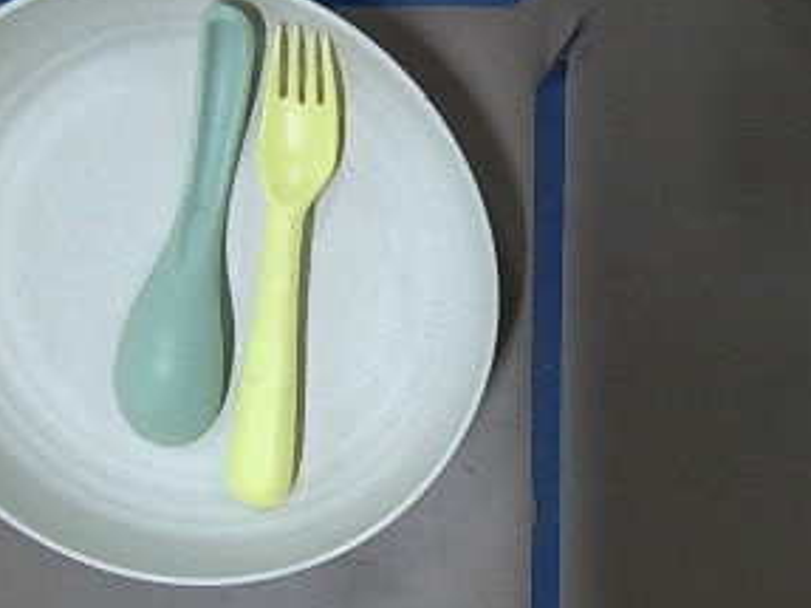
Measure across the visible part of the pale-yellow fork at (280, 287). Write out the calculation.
Actual size ≈ 16.2 cm
Edges: (252, 504), (315, 27)
Size in the image = √((315 - 252)² + (504 - 27)²) = 481 px
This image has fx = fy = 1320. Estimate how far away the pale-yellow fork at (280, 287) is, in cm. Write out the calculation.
Distance from the camera = focal length · actual size / size in the image = 1320 · 16.2 / 481 = 44.5 cm
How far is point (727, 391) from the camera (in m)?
0.46
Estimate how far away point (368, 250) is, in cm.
44.7
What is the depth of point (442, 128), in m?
0.41
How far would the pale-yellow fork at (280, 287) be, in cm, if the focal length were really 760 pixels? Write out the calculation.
Distance from the camera = focal length · actual size / size in the image = 760 · 16.2 / 481 = 25.6 cm
